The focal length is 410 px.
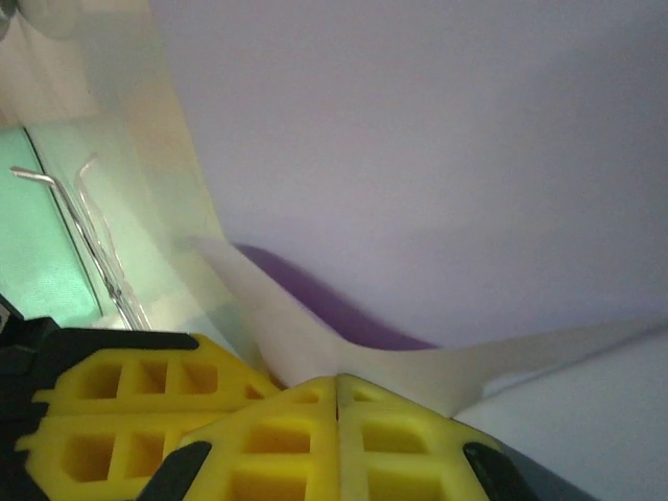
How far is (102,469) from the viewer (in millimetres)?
97

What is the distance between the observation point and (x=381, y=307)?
0.075 m

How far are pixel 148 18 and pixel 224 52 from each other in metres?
0.041

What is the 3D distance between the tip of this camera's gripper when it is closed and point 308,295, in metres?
0.024

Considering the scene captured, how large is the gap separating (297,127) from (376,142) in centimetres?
2.0

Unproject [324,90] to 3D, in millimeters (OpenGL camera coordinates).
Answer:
(-1, 26, -67)

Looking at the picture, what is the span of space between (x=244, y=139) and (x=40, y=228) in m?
0.420

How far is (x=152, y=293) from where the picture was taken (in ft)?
0.738

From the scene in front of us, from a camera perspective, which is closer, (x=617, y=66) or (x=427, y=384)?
(x=617, y=66)

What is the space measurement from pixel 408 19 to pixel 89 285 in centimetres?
47.9

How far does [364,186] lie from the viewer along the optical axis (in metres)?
0.067

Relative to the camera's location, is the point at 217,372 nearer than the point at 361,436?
No

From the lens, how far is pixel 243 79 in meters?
0.084

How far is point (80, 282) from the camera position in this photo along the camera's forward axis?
17.09 inches

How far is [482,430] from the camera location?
0.216ft

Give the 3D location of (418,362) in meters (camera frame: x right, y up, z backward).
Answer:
(0.015, -0.020, -0.072)

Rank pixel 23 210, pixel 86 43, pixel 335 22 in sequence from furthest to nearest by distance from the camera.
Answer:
pixel 23 210
pixel 86 43
pixel 335 22

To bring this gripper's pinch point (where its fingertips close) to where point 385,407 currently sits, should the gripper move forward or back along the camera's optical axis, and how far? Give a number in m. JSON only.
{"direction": "back", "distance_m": 0.019}

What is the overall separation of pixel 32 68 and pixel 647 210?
34.6cm

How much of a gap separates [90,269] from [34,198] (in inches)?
3.45

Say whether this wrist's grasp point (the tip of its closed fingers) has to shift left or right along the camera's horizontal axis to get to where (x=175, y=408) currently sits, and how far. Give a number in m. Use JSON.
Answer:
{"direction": "left", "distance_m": 0.041}

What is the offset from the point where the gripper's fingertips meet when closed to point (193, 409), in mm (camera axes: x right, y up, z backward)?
(-37, -8, -12)

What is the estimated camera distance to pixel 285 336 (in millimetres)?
109

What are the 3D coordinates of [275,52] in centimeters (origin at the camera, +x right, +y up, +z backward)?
(-1.0, 3.6, -7.3)

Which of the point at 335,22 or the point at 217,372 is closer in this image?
the point at 335,22

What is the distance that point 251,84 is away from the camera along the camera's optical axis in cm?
8.3

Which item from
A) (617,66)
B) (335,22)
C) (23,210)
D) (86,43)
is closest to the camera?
(617,66)
